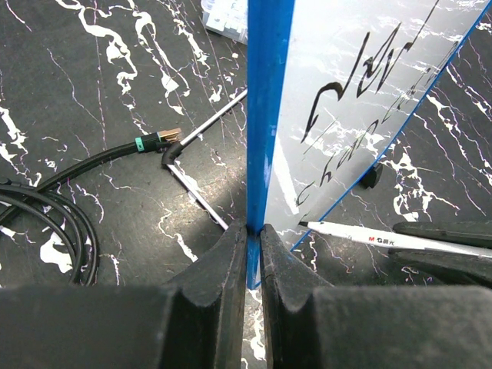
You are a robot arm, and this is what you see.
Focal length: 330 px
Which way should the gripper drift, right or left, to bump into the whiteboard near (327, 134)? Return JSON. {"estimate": "right"}
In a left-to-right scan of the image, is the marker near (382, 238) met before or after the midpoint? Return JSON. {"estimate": "after"}
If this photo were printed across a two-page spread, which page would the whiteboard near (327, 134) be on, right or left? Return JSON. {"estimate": "right"}
